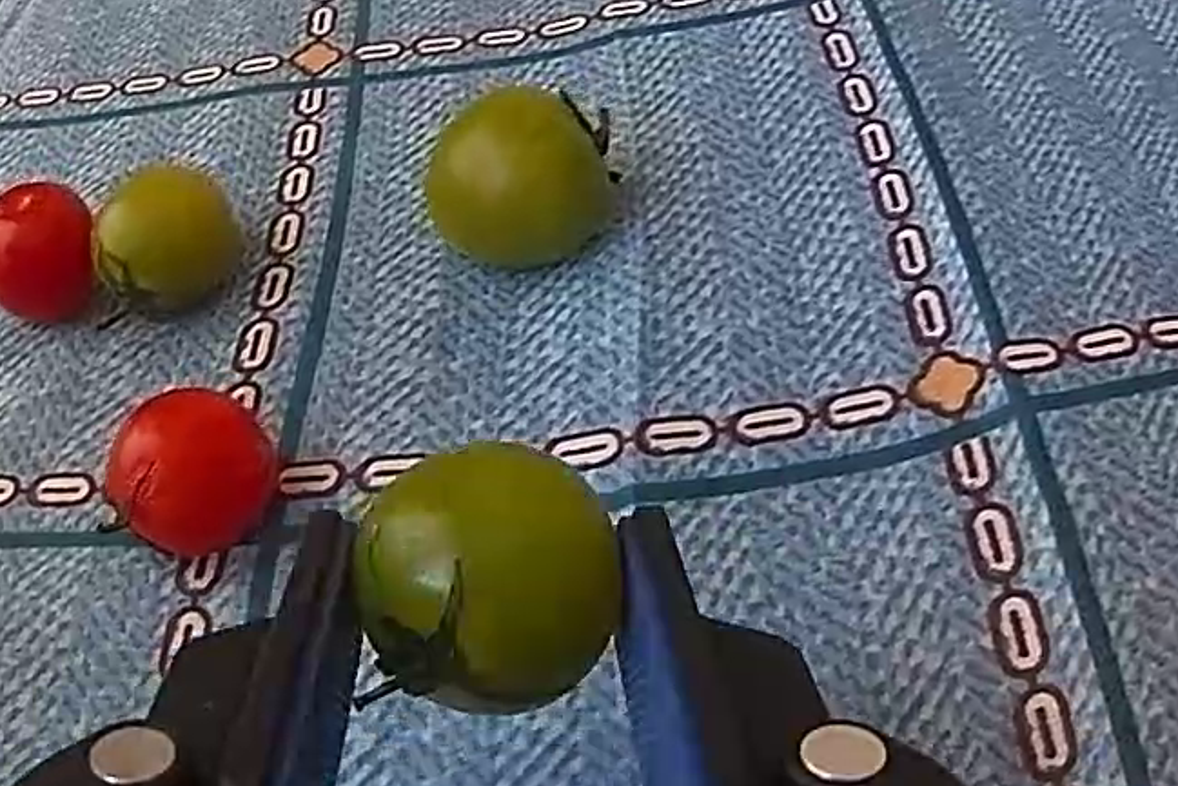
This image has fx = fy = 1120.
**To have a horizontal scan of the image reach the larger green tomato at 521,173 only after the red tomato at 37,251, should it begin at the left or right edge?**
left

**Does the red tomato at 37,251 come after or before the image centre in a left-to-right scan?**
before

